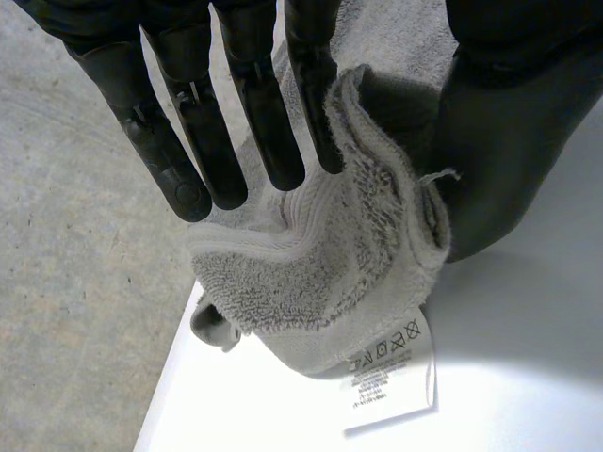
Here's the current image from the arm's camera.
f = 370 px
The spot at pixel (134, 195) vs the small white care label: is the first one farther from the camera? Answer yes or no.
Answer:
Yes
